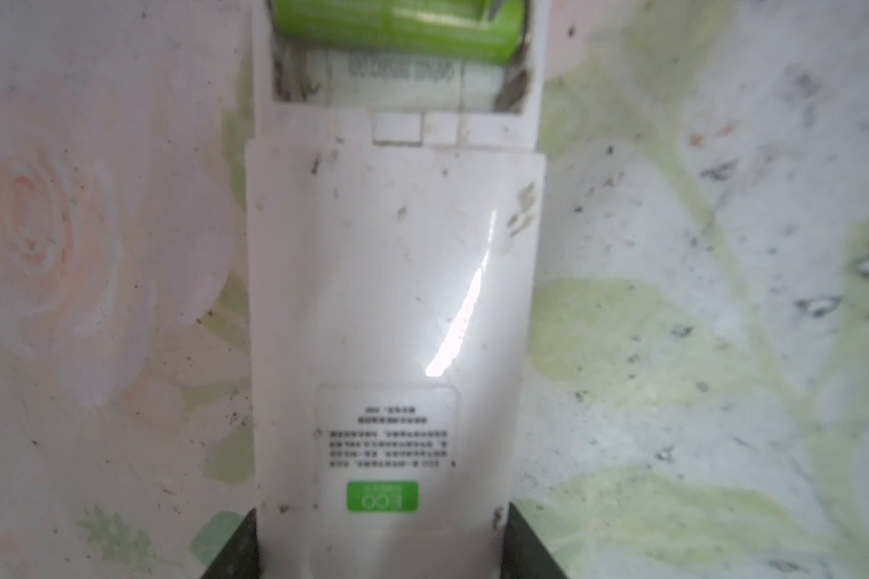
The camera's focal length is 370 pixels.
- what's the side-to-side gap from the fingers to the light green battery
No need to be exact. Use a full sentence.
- Relative to the jaws, the side-to-side position of the light green battery is 6 mm right.
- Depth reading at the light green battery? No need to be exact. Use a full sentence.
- Looking through the camera, the light green battery is about 68 mm away.
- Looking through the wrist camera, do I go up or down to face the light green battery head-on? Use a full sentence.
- For pointing at the light green battery, the required shift in the wrist image is up.
